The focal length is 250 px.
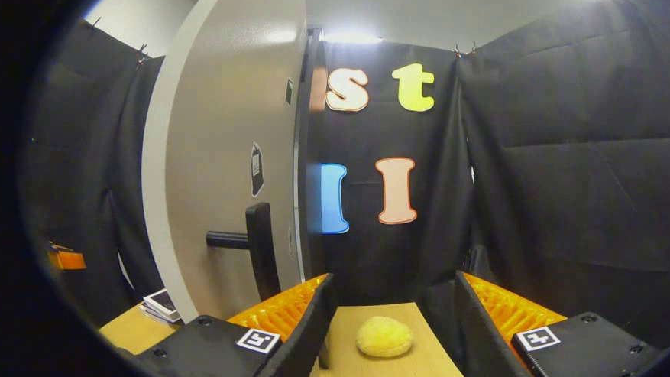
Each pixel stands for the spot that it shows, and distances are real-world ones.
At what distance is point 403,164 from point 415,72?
571mm

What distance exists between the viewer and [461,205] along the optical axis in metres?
0.968

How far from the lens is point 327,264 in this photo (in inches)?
38.36

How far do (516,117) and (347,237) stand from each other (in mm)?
866

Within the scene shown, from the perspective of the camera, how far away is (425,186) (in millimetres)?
1042

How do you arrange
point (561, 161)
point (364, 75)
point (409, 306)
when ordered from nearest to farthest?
point (561, 161) → point (409, 306) → point (364, 75)

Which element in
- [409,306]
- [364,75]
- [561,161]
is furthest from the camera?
[364,75]

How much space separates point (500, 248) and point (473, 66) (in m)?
1.024

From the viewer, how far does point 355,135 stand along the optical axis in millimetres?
1018

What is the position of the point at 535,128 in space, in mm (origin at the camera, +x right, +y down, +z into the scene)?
(673, -234, 608)

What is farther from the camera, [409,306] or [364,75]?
[364,75]

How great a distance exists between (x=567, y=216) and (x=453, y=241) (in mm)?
532

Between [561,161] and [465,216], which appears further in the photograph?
[465,216]

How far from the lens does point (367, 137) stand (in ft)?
3.364

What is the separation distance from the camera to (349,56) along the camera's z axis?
1015 mm

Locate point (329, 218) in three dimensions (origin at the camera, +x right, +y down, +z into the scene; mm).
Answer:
(-24, 134, 976)

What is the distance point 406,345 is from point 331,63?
4.088ft

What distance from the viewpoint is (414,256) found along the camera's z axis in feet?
3.317

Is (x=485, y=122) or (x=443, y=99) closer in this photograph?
(x=485, y=122)

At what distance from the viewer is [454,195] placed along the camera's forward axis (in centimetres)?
98.9

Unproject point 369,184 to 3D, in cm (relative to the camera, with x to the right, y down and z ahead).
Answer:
(14.3, -1.8, 101.6)

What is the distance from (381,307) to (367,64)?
1.225 meters

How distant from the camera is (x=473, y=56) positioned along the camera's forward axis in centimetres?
97.3
